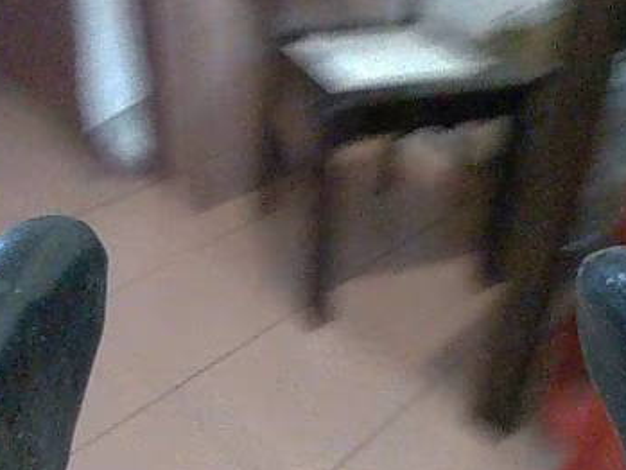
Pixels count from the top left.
1. Is the spot at (58,323) further away from the camera than the spot at (501,451)? Reply YES or NO.
NO.
2. Find the depth of the spot at (8,309). (Unit: centimetres) Leave out the unit.
7.2
3. i need the depth for the spot at (521,311)
(Unit: centimetres) Leave out the unit.
90.5
4. From the camera, how far is the spot at (447,442) in centimetres? Leave out the unit.
101.2
5. Say the depth of the spot at (99,311). (Unit: centimetres) Leave out the unit.
9.8
6. depth from camera for the spot at (384,449)
(Unit: centimetres) Leave out the unit.
100.0
7. What's the straight distance from the spot at (58,323) over to the spot at (384,449) in centimetres? Leave out the unit.
97.0
